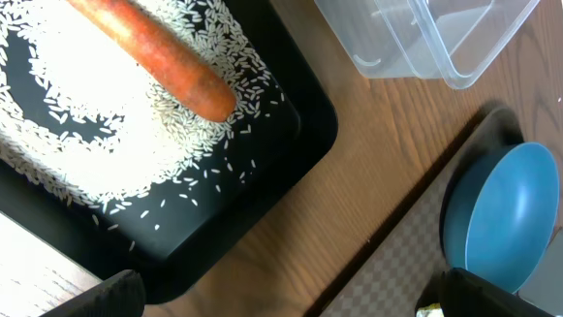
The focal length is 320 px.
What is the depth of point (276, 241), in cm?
28.1
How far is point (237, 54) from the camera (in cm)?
23.0
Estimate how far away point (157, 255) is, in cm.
23.0
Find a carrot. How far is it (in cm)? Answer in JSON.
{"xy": [149, 43], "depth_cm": 18.1}
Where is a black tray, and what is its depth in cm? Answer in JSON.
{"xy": [175, 253], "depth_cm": 23.4}
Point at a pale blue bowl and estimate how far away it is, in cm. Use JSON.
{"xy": [502, 205], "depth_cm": 43.1}
